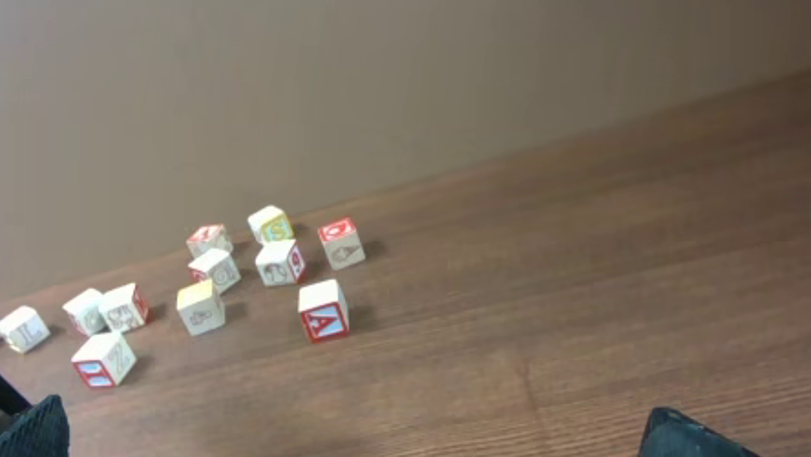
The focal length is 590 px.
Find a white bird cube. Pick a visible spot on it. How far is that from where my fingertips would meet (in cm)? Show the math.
Where the fingertips would meet: at (353, 435), depth ≈ 9.5 cm
White bird cube: at (101, 362), depth ≈ 44.8 cm
Forward = object depth − fingertip depth = 44.8 − 9.5 = 35.3 cm
Right of the fingertips ≈ -19.2 cm
Down from the fingertips ≈ 7.5 cm
Distance = √(forward² + right² + down²) = √(35.3² + (-19.2)² + 7.5²) = 40.9 cm
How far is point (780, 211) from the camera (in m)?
0.404
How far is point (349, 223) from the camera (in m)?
0.514
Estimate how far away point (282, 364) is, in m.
0.419
